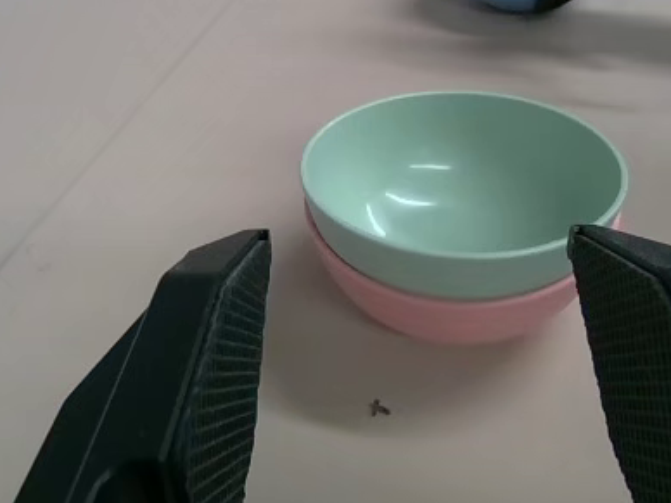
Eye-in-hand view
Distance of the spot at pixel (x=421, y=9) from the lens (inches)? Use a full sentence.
The range from the camera to the spot at pixel (x=421, y=9) is 20.3 in.
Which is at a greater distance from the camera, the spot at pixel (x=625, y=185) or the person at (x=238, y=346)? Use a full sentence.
I can't see the person here.
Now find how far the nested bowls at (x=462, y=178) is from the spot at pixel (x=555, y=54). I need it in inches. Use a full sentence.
The spot at pixel (x=555, y=54) and the nested bowls at (x=462, y=178) are 6.8 in apart.
